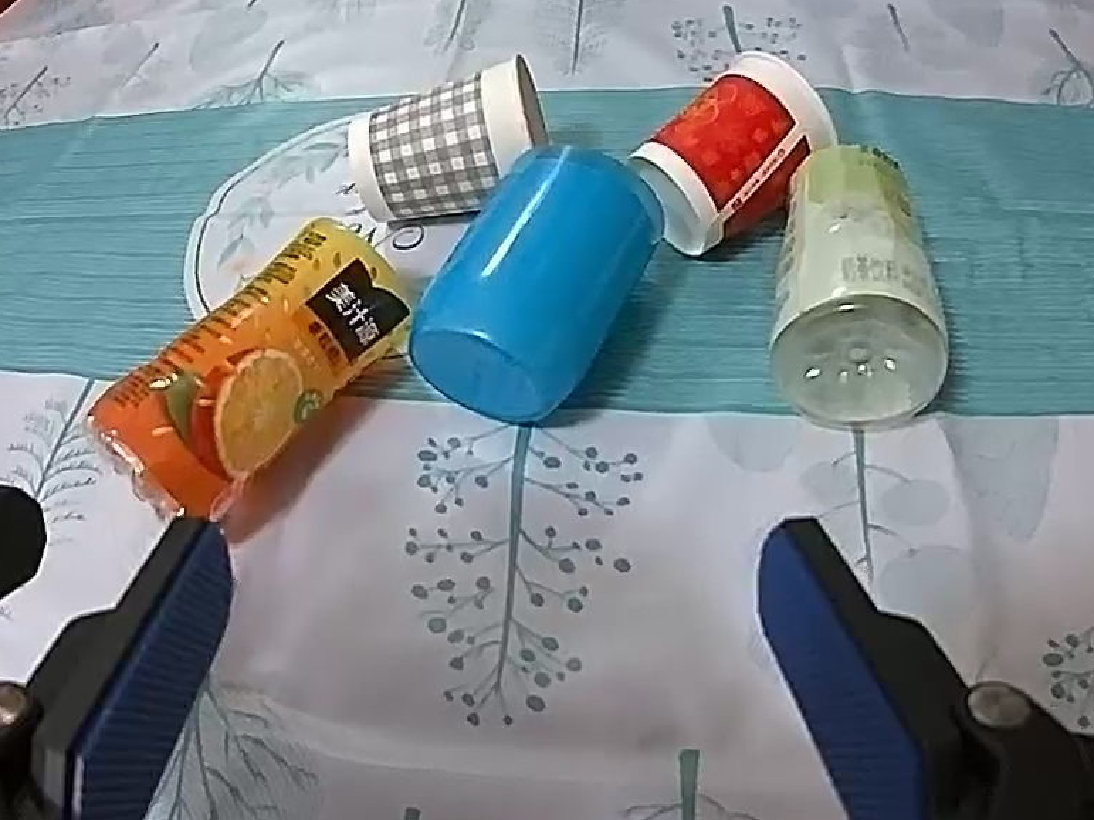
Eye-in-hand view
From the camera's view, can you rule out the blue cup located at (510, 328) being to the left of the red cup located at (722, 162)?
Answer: no
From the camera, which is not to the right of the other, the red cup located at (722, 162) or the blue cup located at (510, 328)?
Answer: the blue cup
